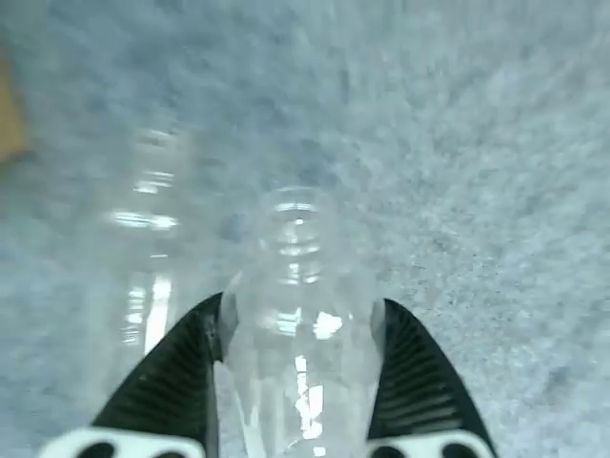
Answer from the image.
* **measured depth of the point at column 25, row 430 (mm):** 228
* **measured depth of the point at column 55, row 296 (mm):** 182
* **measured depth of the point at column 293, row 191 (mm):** 150
